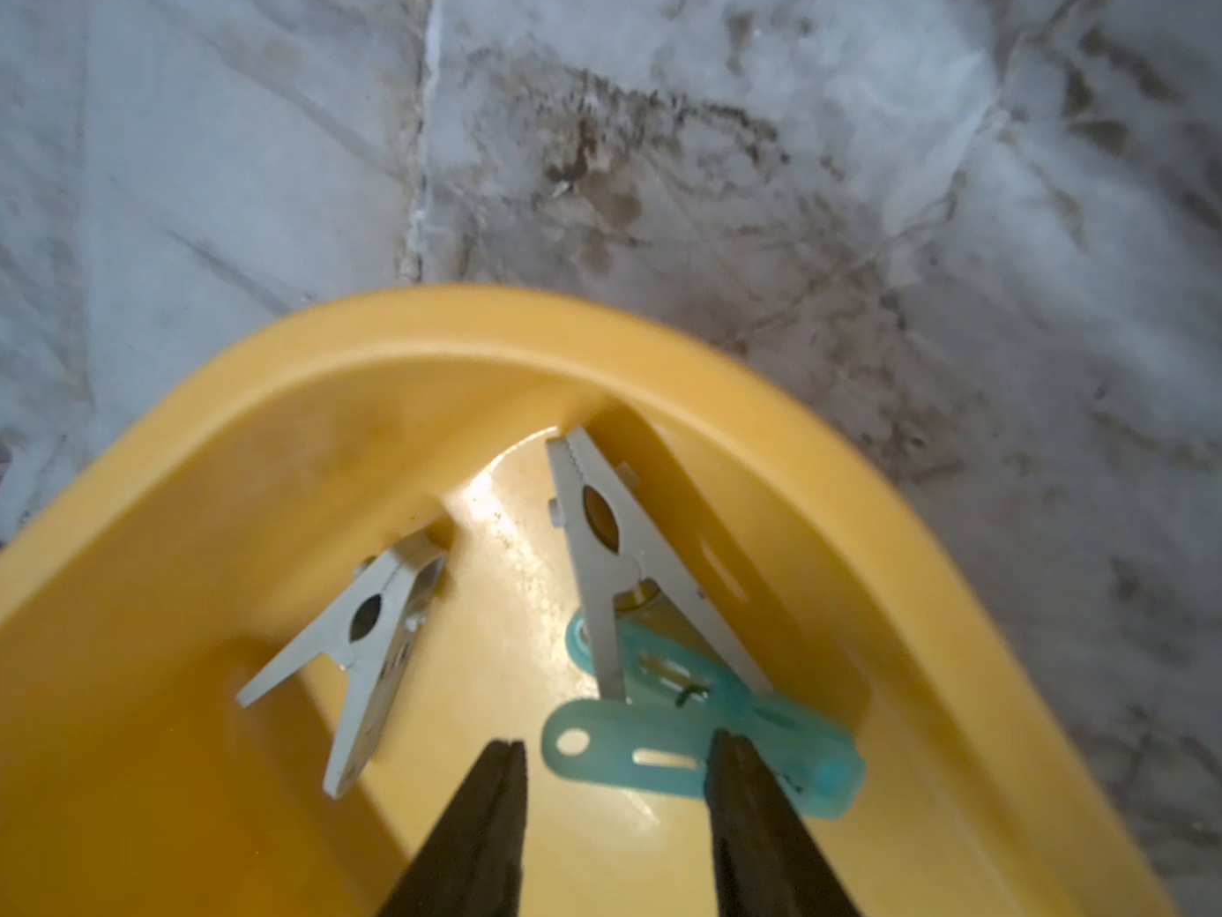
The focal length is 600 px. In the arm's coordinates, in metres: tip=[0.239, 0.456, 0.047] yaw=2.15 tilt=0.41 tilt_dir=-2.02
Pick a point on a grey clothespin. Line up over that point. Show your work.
Grey clothespin: pixel (614, 566)
Spot straight below the gripper: (640, 719)
Error right in the picture ~ -0.005 m
Error up in the picture ~ 0.025 m
Picture right, in the arm's axes = (cos(yaw), sin(yaw)) = (cos(2.15), sin(2.15)) = (-0.547, 0.837)
Picture up, in the arm's axes = (-sin(yaw), cos(yaw)) = (-0.837, -0.547)
Move = error right * picture right + error up * picture up = -0.005 * (-0.547, 0.837) + 0.025 * (-0.837, -0.547) = (-0.018, -0.018) m
Target = tip + move = (0.239, 0.456) + (-0.018, -0.018) = (0.221, 0.438) m
Distance to move = sqrt((-0.018)**2 + (-0.018)**2) = 0.025 m
Lined up to begin with (within 0.02 m)? 0.025 >= 0.02, so no
